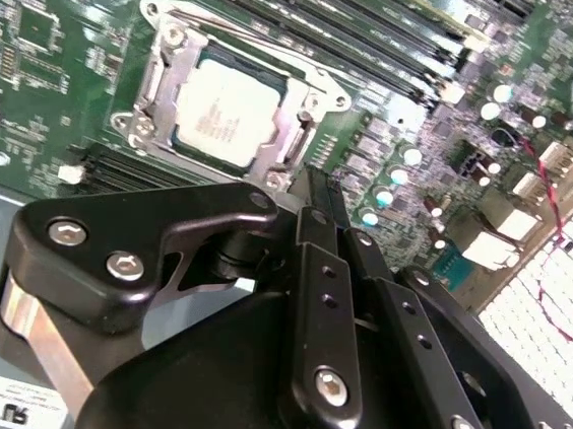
Query: farther from camera: the surface at (x=98, y=176) or the surface at (x=453, y=0)?
Result: I'd go with the surface at (x=98, y=176).
Query: How much distance separates the camera from the surface at (x=513, y=2)? A rough figure will do.
Result: I'd estimate 166 mm.
Query: 500 mm — is the surface at (x=166, y=110) closer than that to the camera?
Result: Yes.
Query: Which of the surface at (x=71, y=40) and the surface at (x=111, y=170) is at the front, depth-wise?
Result: The surface at (x=71, y=40) sits closer.
